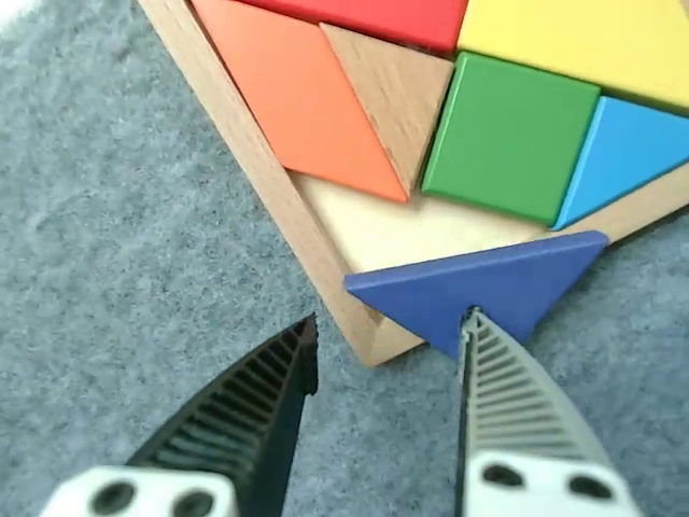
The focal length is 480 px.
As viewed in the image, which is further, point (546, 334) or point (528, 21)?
point (546, 334)

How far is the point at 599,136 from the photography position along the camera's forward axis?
11.5cm

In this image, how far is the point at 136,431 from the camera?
14.8 centimetres

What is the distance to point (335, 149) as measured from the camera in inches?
4.74

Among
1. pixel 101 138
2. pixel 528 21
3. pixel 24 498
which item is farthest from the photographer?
pixel 24 498

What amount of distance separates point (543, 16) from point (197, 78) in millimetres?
83

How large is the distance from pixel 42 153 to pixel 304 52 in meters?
0.079

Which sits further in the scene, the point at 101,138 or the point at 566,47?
the point at 101,138

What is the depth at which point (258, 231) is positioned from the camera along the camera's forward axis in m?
0.135

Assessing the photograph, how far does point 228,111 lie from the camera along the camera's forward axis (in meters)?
0.121

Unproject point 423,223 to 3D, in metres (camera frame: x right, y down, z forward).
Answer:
(0.021, -0.009, 0.129)

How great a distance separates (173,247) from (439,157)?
77mm

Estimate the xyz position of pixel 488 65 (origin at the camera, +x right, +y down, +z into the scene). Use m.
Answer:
(0.034, -0.045, 0.114)

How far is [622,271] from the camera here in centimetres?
12.9

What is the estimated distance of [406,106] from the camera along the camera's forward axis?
0.117m

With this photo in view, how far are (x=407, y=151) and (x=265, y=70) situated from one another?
0.130 ft

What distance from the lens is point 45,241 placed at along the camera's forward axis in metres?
0.139

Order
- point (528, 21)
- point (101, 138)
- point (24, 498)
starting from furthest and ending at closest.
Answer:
point (24, 498)
point (101, 138)
point (528, 21)

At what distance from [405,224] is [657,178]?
0.201 ft

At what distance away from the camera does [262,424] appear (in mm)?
91

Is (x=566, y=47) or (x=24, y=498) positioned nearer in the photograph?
(x=566, y=47)

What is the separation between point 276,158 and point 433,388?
77 mm

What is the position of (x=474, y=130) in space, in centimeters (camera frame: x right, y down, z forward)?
(3.1, -3.1, 11.7)
